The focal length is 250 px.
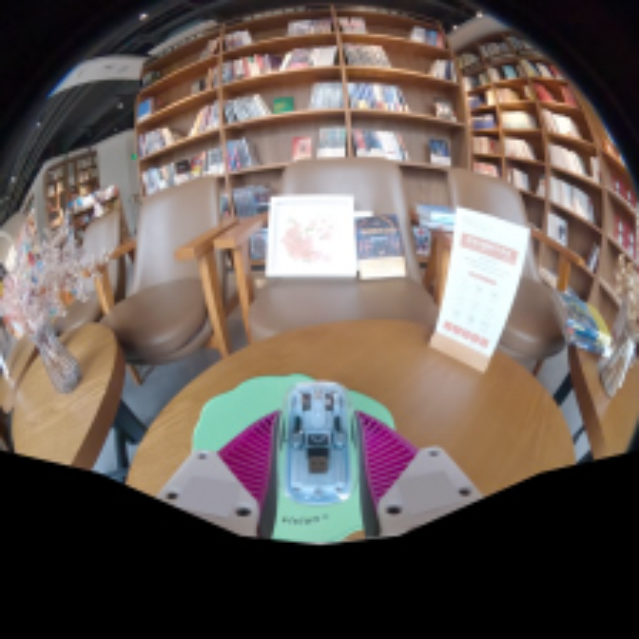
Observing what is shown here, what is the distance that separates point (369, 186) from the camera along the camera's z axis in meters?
0.82

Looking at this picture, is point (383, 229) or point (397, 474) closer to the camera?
point (397, 474)

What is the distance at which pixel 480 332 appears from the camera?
12.17 inches

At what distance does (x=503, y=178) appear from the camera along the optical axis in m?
1.93

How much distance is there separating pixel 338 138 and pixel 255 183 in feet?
2.63

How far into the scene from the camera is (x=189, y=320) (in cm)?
68.6

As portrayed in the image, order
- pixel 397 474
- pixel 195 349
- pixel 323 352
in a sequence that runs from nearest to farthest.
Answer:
pixel 397 474 < pixel 323 352 < pixel 195 349

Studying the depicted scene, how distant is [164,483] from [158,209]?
1099 mm

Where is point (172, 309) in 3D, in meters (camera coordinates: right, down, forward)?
(-0.487, -0.030, 0.725)

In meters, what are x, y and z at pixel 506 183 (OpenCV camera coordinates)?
(0.839, -0.605, 0.744)

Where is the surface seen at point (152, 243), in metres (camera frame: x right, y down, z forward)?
(-0.748, -0.334, 0.896)

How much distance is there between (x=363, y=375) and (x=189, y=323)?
22.46 inches

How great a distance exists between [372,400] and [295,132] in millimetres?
2028

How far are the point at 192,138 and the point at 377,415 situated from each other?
2063 mm

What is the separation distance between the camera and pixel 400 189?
79.8 cm

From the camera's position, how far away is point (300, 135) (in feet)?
5.17

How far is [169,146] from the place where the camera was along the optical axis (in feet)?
4.31

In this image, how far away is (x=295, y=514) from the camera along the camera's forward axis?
0.611ft

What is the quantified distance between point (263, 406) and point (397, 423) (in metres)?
0.17

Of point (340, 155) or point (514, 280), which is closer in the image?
point (514, 280)

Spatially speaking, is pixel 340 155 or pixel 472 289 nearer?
pixel 472 289

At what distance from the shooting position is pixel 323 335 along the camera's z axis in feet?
1.37

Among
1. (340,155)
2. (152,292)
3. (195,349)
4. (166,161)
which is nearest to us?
(195,349)
